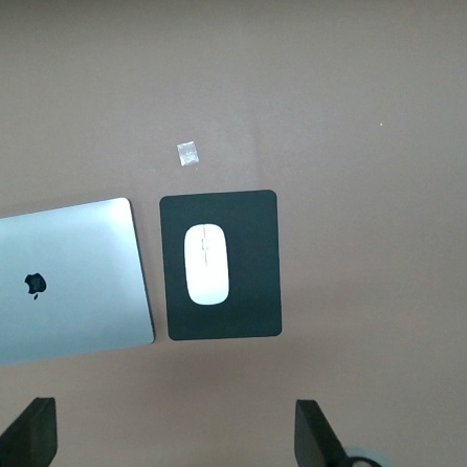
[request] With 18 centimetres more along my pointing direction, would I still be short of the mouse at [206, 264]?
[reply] yes
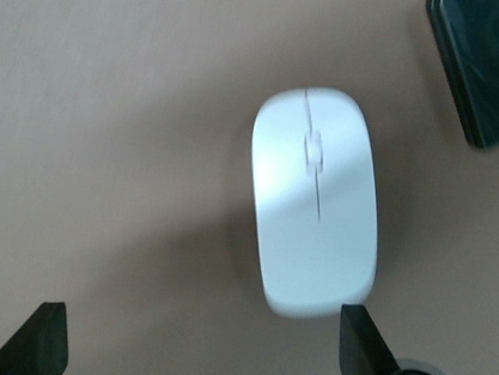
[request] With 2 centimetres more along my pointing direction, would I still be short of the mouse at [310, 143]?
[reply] yes
